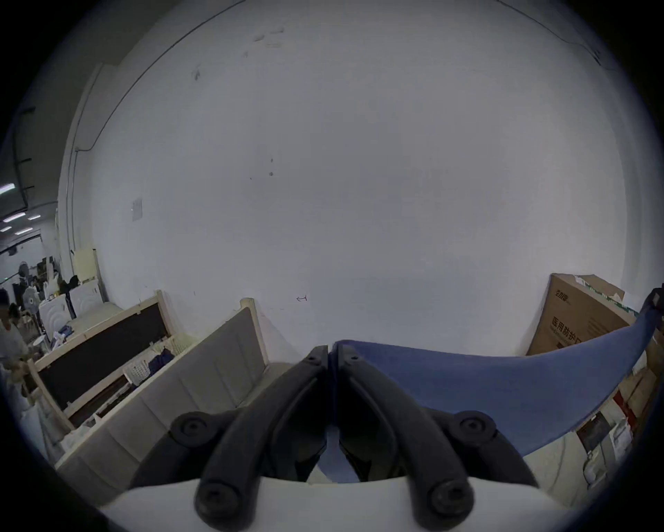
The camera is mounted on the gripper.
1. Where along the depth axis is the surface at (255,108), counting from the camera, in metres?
0.654 metres
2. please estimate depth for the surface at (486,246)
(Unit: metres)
0.632 metres
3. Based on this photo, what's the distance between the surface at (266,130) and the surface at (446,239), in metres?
0.863 metres
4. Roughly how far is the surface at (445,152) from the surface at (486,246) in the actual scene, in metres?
0.402 metres
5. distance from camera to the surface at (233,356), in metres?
0.708 metres
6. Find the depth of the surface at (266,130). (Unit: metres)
0.679 metres
